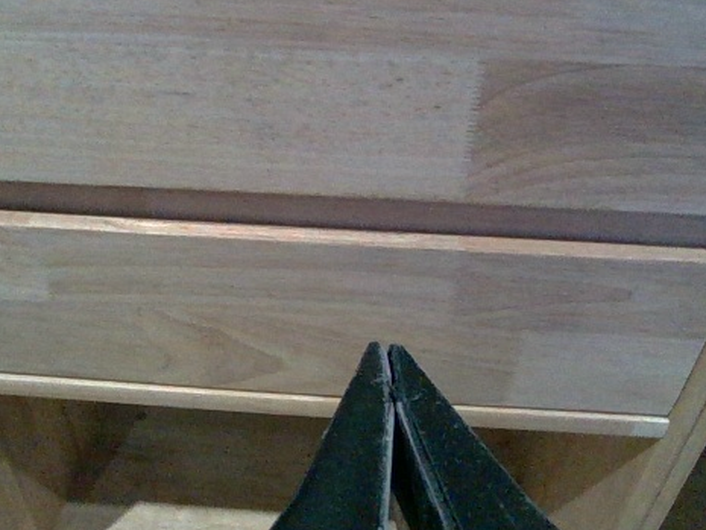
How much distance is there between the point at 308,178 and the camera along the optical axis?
0.33m

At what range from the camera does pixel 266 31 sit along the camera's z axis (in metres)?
0.28

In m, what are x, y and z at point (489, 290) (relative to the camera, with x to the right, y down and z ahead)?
(0.082, 0.015, 0.369)

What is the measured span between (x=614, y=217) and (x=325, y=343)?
19.0 centimetres

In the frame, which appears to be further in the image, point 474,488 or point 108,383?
point 108,383

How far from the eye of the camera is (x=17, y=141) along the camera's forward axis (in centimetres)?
32.0

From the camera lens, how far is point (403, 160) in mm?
320

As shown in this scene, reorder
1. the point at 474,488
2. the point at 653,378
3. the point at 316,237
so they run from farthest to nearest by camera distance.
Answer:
the point at 653,378
the point at 316,237
the point at 474,488

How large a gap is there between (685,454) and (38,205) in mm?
480

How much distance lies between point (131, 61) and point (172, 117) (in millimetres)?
34

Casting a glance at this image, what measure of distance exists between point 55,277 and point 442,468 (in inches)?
14.16

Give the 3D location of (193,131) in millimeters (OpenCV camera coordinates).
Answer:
(-84, -71, 314)

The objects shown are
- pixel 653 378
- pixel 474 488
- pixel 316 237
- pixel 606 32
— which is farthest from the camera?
pixel 653 378

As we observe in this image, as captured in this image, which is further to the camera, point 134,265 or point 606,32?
point 134,265

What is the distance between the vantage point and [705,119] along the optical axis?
303 millimetres

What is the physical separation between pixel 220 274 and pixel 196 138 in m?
0.09

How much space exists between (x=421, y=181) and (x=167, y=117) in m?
0.14

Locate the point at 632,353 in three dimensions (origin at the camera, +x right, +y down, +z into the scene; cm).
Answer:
(17.9, 5.6, 39.7)

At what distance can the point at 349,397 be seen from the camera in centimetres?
8.5

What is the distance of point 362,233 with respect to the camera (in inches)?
14.08

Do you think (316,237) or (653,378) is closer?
(316,237)

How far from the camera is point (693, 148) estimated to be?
31.3 cm

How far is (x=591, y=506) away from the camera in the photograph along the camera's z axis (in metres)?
0.57
